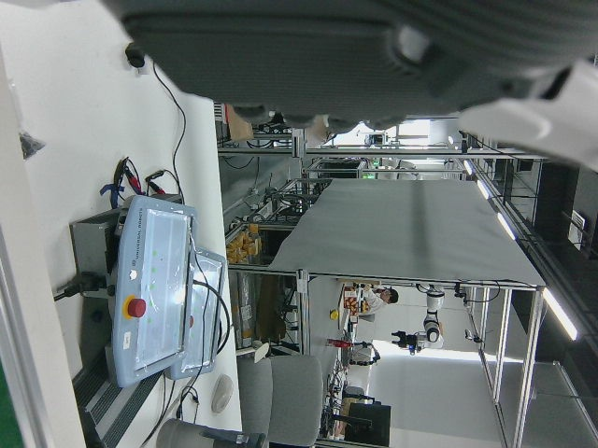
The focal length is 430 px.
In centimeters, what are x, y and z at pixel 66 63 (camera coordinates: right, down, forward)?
(-34.7, -23.7, 64.0)

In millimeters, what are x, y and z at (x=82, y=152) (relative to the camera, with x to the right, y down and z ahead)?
(-342, -109, 678)

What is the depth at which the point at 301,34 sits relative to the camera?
0.241 ft

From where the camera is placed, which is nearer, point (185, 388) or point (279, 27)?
point (279, 27)

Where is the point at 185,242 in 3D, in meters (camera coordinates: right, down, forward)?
(-0.212, 0.037, 0.797)

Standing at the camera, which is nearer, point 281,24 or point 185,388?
point 281,24

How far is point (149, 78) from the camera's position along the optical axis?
33.59 inches

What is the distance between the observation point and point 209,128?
3.777 ft

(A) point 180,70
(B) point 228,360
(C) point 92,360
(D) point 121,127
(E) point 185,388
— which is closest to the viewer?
(A) point 180,70

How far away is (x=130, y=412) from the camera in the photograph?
0.73 meters

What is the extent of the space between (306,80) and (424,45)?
0.075 feet

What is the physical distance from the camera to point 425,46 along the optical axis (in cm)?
7.4

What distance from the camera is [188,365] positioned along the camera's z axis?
0.90m

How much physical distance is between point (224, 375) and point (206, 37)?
1.30 meters

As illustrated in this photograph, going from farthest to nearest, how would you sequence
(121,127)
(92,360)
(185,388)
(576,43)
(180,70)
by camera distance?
(185,388) → (121,127) → (92,360) → (180,70) → (576,43)

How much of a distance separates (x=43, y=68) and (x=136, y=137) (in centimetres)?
22.6

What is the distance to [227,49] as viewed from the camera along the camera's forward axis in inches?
3.14

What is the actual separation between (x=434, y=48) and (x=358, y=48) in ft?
0.04

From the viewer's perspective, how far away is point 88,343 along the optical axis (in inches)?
26.21

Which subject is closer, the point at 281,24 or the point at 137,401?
the point at 281,24

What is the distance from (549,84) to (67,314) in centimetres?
69.9

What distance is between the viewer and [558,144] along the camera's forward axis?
98 millimetres

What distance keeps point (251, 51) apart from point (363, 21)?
21mm
